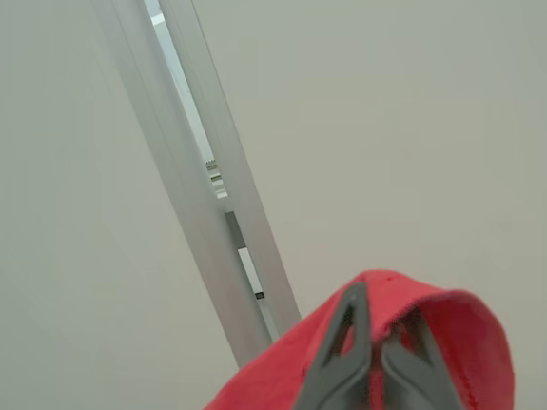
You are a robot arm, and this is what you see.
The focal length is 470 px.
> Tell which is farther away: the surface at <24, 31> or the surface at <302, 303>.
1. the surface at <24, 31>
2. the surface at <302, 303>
1. the surface at <24, 31>
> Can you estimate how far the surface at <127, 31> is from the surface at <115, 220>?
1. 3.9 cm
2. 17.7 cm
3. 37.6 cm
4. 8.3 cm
2. 17.7 cm
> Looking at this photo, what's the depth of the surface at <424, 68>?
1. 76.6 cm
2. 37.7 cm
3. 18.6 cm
2. 37.7 cm
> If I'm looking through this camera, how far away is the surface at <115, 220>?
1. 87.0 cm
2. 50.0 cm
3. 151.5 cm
2. 50.0 cm
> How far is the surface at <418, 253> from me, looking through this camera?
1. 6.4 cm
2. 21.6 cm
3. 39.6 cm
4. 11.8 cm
3. 39.6 cm
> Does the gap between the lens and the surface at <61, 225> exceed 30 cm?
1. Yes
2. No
1. Yes
